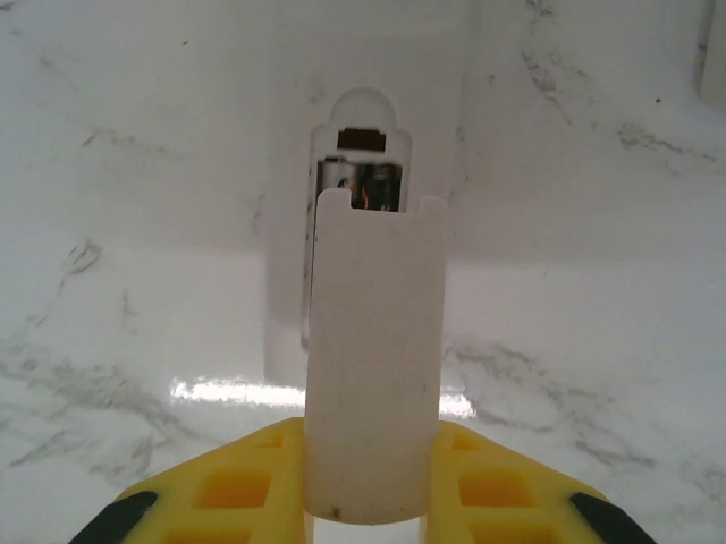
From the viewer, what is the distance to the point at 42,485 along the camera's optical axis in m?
0.161

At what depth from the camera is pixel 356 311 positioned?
0.082m

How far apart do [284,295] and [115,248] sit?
59 mm

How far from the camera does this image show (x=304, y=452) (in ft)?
0.260

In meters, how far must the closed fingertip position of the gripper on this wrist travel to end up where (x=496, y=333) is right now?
0.069

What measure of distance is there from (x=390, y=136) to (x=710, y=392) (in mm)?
139

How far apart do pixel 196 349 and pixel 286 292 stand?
4.6cm

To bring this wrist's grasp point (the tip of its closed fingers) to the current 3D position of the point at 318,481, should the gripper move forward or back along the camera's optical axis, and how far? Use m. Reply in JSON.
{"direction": "back", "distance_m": 0.026}

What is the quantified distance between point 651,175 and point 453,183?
0.059 m

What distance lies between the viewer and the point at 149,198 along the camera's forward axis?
134mm

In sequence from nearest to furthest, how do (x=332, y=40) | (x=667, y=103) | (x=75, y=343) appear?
(x=332, y=40), (x=667, y=103), (x=75, y=343)

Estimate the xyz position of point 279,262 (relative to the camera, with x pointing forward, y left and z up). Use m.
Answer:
(0.123, 0.023, 0.004)

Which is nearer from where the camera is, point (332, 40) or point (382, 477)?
point (382, 477)

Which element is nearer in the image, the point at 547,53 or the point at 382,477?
the point at 382,477

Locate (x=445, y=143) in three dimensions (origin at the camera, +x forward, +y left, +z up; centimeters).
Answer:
(11.2, -2.1, 3.3)

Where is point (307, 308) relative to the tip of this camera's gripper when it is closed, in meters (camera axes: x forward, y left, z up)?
(0.027, 0.015, 0.027)

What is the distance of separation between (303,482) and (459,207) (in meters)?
0.093

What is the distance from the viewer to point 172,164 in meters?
0.131

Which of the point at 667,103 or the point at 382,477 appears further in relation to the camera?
the point at 667,103

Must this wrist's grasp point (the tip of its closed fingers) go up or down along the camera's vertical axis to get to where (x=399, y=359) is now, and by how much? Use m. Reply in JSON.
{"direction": "up", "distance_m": 0.021}

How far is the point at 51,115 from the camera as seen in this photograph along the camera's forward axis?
12.8 cm

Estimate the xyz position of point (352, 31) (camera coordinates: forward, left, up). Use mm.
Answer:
(105, 2, 58)

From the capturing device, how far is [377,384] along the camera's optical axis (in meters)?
0.081

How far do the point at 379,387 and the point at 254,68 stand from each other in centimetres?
9.6

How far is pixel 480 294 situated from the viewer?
0.141 metres

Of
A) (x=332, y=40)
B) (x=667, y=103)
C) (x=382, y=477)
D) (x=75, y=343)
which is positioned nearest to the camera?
(x=382, y=477)

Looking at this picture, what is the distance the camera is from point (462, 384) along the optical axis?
0.489 ft
